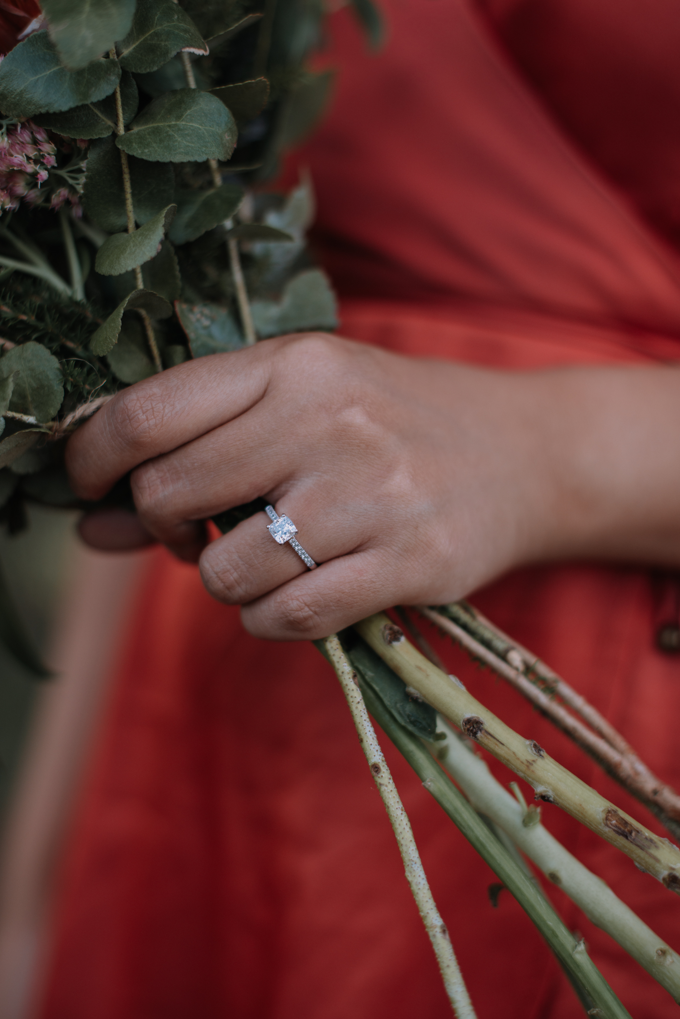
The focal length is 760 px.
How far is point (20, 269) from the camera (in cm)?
18.2
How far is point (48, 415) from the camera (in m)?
0.171
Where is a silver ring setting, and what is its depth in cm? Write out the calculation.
Location: (287, 534)
Opposite edges: (265, 506), (315, 569)
Apparent size = √((315 − 265)² + (569 − 506)²) = 80 px
Real size ≈ 1.8 cm
Distance from the camera = focal length × real size / apparent size = 760 × 1.8 / 80 = 17.1 cm
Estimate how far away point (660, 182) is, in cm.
25.0
